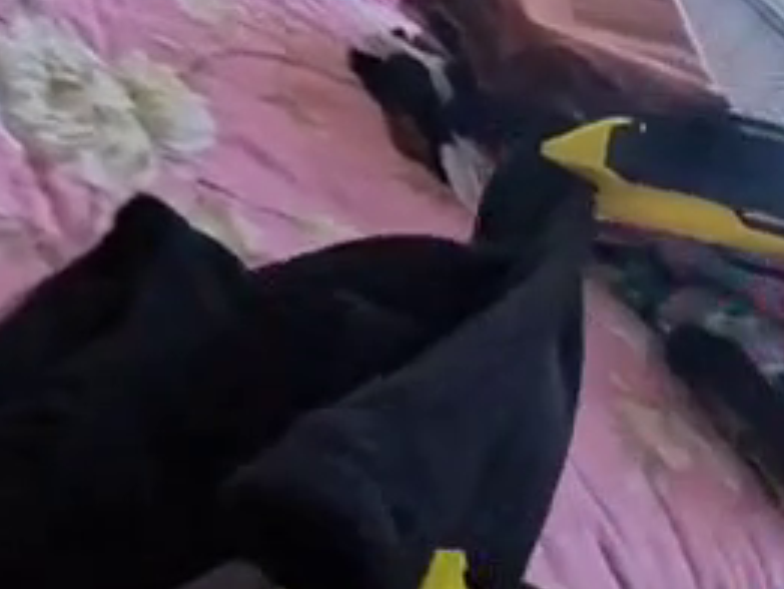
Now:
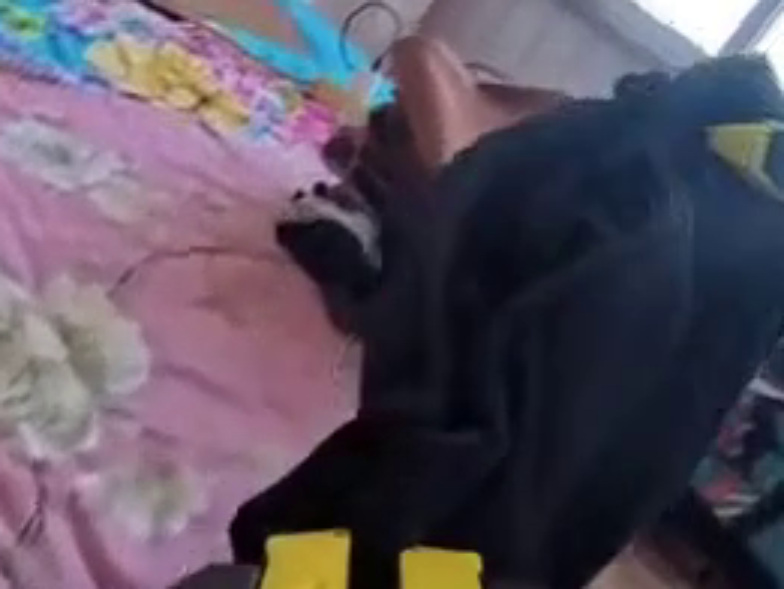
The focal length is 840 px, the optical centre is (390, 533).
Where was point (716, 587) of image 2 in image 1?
[752, 450]
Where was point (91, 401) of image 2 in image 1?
[152, 147]
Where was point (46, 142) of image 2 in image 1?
out of view
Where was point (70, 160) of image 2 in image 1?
out of view
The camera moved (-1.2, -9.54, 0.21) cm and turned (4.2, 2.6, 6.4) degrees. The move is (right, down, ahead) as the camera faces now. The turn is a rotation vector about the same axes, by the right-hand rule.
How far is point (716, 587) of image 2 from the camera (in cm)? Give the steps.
Match in image 1: (752, 450)
Lens distortion: too large to triangulate
Depth ≈ 66.2 cm
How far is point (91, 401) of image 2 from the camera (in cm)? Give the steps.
Match in image 1: (152, 147)
Lens distortion: too large to triangulate
Depth ≈ 44.1 cm
